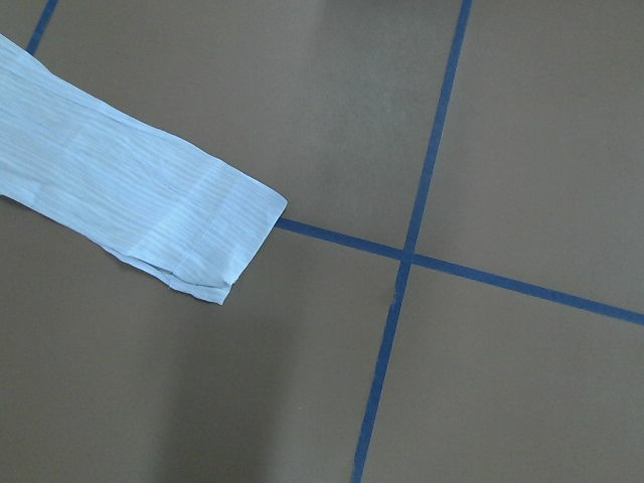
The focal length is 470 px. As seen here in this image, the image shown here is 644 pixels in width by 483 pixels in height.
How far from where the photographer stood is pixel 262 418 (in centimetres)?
39.4

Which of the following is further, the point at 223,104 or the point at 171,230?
the point at 223,104

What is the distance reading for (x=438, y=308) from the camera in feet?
1.367

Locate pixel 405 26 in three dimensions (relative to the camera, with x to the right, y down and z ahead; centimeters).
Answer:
(8.2, -21.5, 46.8)

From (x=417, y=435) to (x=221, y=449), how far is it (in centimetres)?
16.5

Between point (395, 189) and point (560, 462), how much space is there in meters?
0.276

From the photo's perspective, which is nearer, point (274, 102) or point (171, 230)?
point (171, 230)

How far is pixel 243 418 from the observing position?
393mm

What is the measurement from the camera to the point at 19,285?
406mm

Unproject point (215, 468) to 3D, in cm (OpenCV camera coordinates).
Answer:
(-8.9, 18.9, 38.5)

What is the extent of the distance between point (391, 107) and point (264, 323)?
9.38 inches

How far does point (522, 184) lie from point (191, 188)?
1.017 feet

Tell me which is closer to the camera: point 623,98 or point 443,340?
point 443,340

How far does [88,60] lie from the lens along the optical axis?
1.477ft

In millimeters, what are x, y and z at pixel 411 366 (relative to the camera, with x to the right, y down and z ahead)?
(77, 111, 407)

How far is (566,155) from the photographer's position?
0.448 m

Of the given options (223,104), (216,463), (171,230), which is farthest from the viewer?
(223,104)

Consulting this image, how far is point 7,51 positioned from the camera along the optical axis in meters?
0.448

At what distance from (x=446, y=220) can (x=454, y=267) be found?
0.044 meters

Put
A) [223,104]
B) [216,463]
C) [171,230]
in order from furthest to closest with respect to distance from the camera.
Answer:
1. [223,104]
2. [171,230]
3. [216,463]

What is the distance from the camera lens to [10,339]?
1.304 ft

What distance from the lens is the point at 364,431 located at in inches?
15.54

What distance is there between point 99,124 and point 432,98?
319 millimetres
